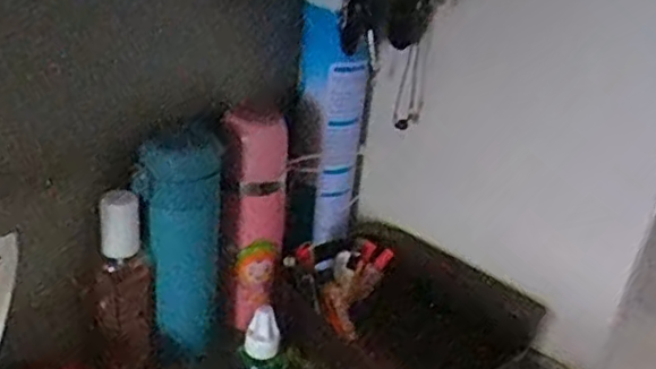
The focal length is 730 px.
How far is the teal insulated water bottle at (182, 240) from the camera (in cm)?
58.7
